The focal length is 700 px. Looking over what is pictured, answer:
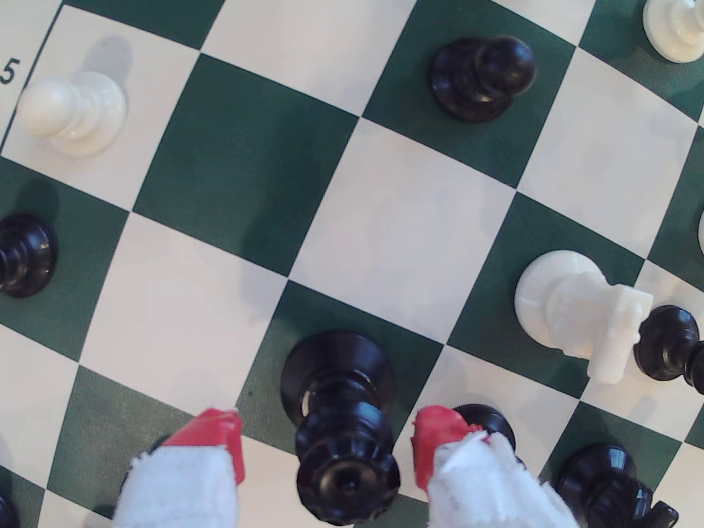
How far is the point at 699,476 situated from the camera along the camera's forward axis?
6.31 inches

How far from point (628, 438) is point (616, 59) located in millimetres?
93

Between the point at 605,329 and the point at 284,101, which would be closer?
the point at 605,329

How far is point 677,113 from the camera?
0.475 ft

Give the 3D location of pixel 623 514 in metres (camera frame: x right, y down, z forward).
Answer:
(0.060, 0.055, 0.132)

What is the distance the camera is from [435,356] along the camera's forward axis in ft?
0.494

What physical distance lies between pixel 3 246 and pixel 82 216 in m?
0.020

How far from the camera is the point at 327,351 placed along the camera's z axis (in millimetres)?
142

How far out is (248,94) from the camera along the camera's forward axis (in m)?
0.140

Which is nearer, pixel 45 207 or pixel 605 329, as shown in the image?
pixel 605 329

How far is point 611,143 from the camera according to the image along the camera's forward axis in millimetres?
145

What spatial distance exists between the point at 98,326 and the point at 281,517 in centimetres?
6.2

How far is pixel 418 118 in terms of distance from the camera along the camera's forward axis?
0.468 ft

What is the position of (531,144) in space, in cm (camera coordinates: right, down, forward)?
(3.9, -2.6, 14.4)

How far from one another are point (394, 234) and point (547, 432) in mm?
60

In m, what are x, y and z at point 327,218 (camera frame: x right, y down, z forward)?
(-0.005, -0.010, 0.145)

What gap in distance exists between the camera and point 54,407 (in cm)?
14.8

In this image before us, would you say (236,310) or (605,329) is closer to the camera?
(605,329)

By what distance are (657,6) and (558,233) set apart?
0.061 m

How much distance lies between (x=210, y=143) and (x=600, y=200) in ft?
0.283

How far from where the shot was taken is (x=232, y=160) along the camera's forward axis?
0.466 ft
